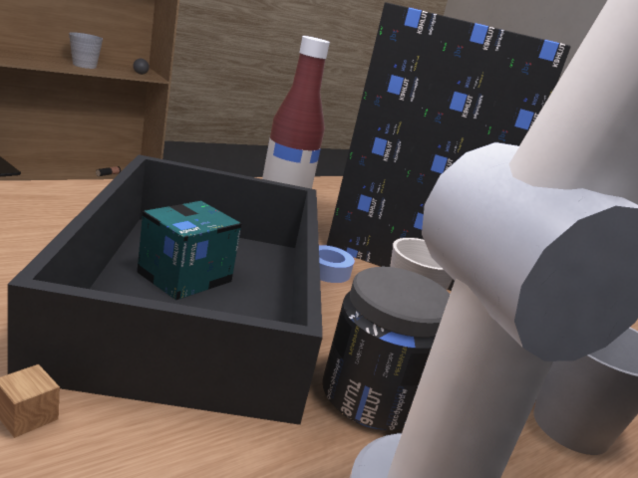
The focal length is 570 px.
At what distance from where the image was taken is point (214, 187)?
0.638 metres

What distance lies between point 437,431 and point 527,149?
144 millimetres

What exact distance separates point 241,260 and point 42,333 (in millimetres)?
262

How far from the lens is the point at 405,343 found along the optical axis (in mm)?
384

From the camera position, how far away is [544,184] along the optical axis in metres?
0.239

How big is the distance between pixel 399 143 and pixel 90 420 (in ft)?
1.350

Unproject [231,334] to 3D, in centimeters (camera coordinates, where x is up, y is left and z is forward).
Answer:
(-6.2, 5.7, 37.5)

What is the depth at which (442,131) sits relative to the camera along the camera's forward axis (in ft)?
1.988

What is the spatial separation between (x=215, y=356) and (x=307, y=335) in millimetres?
63

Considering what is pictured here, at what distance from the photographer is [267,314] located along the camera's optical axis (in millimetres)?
525

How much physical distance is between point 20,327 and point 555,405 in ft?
1.276

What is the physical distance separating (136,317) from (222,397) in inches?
3.26

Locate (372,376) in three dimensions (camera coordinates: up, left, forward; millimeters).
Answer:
(-96, -37, 397)

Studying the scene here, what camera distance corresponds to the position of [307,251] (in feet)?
1.622

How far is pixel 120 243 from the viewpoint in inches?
22.88

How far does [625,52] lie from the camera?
0.222 m

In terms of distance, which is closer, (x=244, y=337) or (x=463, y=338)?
(x=463, y=338)

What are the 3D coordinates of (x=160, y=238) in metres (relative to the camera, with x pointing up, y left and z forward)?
(0.000, 0.140, 0.509)

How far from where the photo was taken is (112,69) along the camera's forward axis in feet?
5.189
